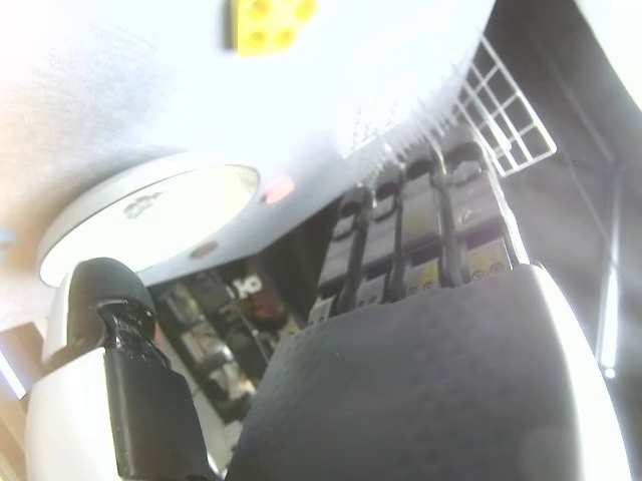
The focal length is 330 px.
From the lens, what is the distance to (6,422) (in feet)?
1.58

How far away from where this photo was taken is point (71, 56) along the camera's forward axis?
119 millimetres

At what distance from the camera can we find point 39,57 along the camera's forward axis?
4.39 inches

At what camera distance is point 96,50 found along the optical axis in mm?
123

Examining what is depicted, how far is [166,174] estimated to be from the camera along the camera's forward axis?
192 mm

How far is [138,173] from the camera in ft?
0.62

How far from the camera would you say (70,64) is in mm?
121

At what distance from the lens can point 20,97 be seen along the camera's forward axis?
12.1cm

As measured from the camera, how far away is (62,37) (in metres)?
0.11
